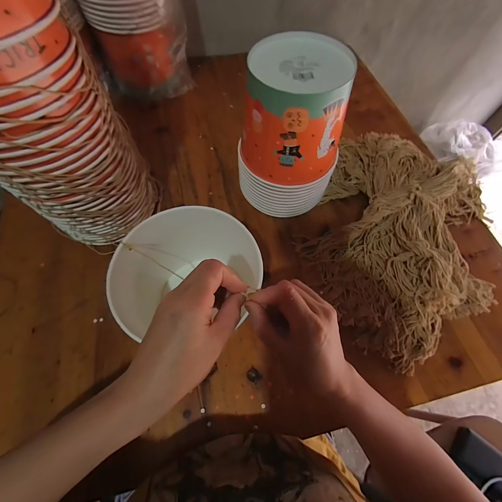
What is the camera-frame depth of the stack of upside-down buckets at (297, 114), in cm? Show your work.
Edges: (311, 32), (271, 216)
True size across the view ≈ 29.1 cm
Size in the image = √((311 - 271)² + (216 - 32)²) = 188 px
Focal length ≈ 250 px
Depth = focal length · true size / size in the image = 250 · 29.1 / 188 = 38.7 cm
